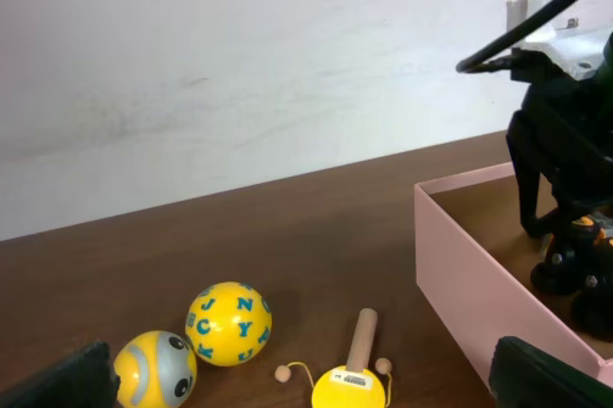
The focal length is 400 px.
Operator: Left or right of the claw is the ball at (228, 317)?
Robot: Left
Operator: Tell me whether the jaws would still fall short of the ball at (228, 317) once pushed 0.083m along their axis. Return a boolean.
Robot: True
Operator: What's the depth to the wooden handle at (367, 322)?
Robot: Roughly 0.313m
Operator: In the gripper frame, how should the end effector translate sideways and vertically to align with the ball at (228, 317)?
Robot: 0.056m left; 0.114m down
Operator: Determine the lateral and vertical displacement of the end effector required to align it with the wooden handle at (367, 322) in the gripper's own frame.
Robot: 0.048m right; 0.138m down
